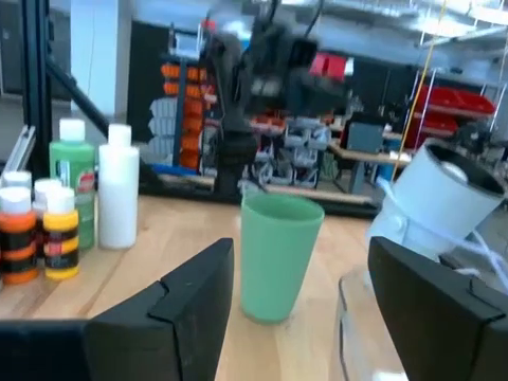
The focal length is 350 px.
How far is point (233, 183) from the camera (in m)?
0.700
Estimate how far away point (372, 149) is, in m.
2.233
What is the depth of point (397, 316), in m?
0.088
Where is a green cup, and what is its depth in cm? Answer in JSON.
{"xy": [285, 231], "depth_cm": 32.2}
